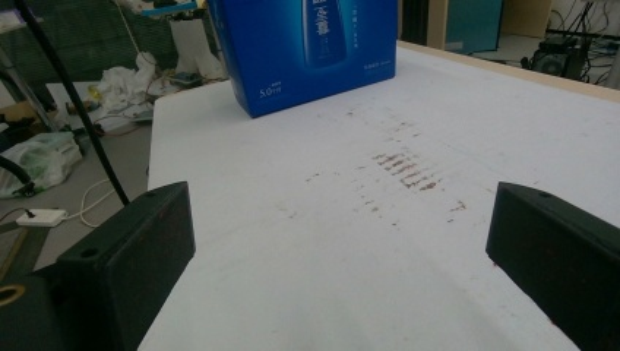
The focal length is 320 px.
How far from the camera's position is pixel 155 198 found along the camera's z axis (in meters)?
0.082

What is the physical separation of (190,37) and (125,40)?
86.8 cm

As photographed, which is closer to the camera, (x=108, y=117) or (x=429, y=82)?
(x=429, y=82)

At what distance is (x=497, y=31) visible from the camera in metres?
2.878

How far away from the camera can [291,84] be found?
45.0 centimetres

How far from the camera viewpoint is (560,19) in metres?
2.869

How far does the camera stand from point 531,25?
3074mm

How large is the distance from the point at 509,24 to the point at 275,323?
4.046m

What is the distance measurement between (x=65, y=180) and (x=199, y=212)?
2.127 m

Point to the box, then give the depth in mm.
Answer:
(307, 47), 434 mm

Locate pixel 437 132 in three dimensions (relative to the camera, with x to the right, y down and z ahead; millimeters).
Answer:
(142, -47, 350)

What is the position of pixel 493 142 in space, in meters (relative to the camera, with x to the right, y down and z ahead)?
(0.185, -0.033, 0.318)

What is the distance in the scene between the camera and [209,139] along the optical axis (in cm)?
41.8

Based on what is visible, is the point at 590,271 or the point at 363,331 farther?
the point at 363,331

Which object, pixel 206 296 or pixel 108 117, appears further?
pixel 108 117

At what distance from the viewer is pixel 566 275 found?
0.071 meters

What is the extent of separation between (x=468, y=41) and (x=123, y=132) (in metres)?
3.094

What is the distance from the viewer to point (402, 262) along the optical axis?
21.3 cm
